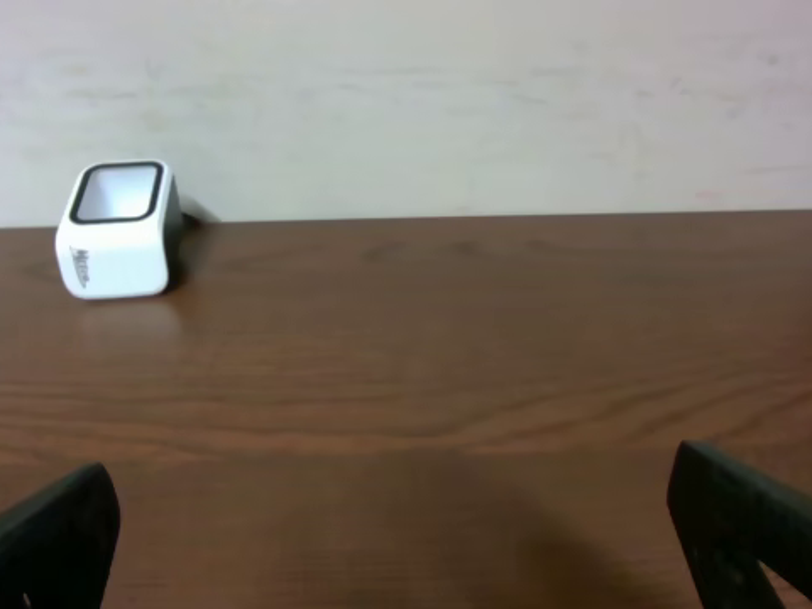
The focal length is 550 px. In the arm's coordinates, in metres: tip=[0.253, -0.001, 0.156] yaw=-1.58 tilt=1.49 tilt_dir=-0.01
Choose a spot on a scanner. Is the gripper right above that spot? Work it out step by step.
Scanner: pixel (119, 229)
Going straight down, the gripper lands: below the picture
Error right in the picture: about -0.217 m
Error up in the picture: about 0.356 m
Picture right, in the arm's axes = (cos(yaw), sin(yaw)) = (cos(-1.58), sin(-1.58)) = (-0.009, -1.000)
Picture up, in the arm's axes = (-sin(yaw), cos(yaw)) = (1.000, -0.009)
Move = error right * picture right + error up * picture up = -0.217 * (-0.009, -1.000) + 0.356 * (1.000, -0.009) = (0.358, 0.214) m
Goal = tip + move = (0.253, -0.001) + (0.358, 0.214) = (0.611, 0.213) m
Distance to move = sqrt(0.358^2 + 0.214^2) = 0.417 m
Lined up (within 0.02 m)? 0.417 >= 0.02, so no
